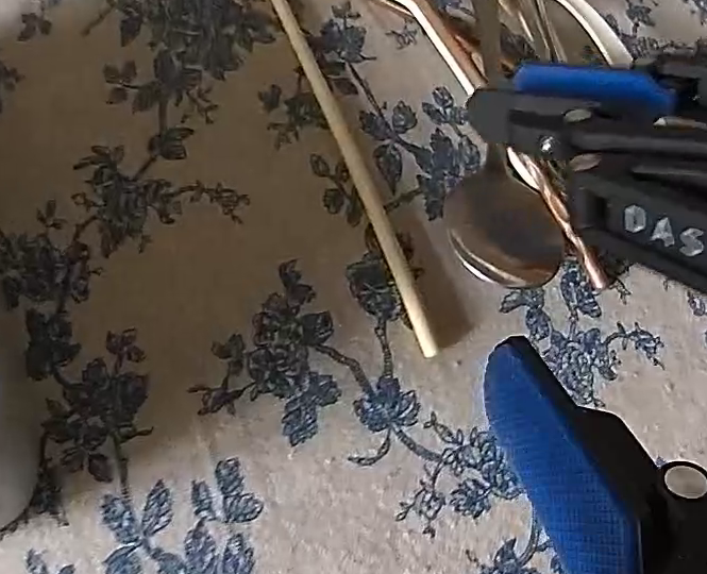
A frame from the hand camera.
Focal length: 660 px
Question: Check whether the distance from the camera to the metal spoon bowl at <499, 223> exceeds 15 inches.
A. Yes
B. No
Answer: B

Question: Depth of the spot at <93, 91> from the viewer?
A. 14.0 inches
B. 9.0 inches
Answer: B

Question: Guess how far the spot at <494, 262> is from the lens.
A. 8.0 inches
B. 12.5 inches
Answer: A

Question: How far does the spot at <132, 361> sit from the metal spoon bowl at <499, 223>?
A. 8.5 inches
B. 4.9 inches
C. 25.9 inches
D. 14.8 inches
Answer: B

Question: What is the distance between the camera and the spot at <132, 361>?
A. 7.4 inches
B. 22.2 inches
C. 38.5 inches
D. 12.8 inches
Answer: A

Question: depth from camera for the spot at <64, 152>
A. 5.3 inches
B. 8.5 inches
Answer: B

Question: How far away does the spot at <117, 11> sit from the point where this was shot?
A. 9.7 inches
B. 1.8 inches
C. 5.5 inches
D. 3.1 inches
Answer: A

Question: How far from the spot at <288, 151> is the spot at <117, 11>?
A. 6.1 inches
B. 4.2 inches
Answer: B

